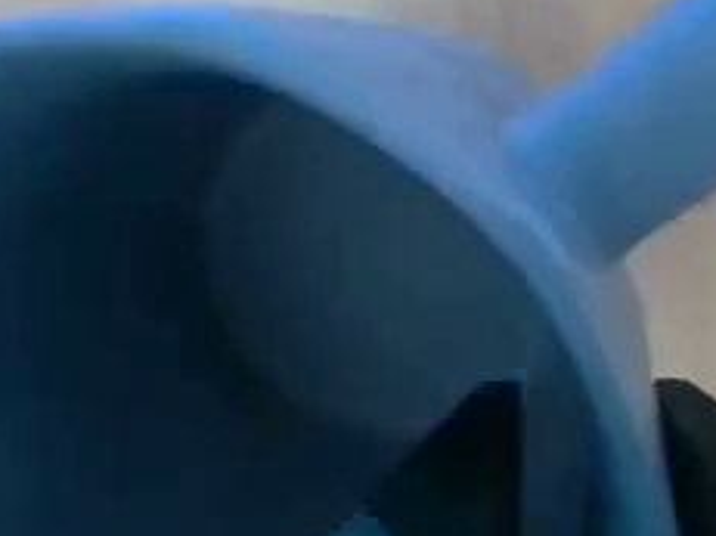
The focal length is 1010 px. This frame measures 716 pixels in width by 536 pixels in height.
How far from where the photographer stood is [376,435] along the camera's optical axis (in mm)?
181

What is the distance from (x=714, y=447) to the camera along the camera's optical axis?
0.084 meters

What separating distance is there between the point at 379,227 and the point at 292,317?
0.023 meters

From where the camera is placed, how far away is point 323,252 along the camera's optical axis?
0.567ft

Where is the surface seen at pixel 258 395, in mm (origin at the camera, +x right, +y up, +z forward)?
(-17, -22, 180)

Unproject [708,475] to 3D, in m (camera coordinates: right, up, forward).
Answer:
(0.029, -0.017, 0.079)

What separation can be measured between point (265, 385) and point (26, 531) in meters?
0.056

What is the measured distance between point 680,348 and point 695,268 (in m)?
0.015

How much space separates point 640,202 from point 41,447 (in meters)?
0.090

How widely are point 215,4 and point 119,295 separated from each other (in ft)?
0.172

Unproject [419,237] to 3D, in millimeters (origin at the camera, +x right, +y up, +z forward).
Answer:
(11, 5, 167)

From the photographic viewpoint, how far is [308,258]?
0.174 metres

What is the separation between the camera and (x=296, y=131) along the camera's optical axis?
0.169 m

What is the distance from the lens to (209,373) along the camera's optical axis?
0.174 meters

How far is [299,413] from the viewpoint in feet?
0.594

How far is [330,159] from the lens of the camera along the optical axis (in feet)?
0.552

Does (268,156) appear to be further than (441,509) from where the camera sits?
Yes

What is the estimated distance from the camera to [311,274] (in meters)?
0.174

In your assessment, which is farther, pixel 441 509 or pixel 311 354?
pixel 311 354

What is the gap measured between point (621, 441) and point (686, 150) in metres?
0.030
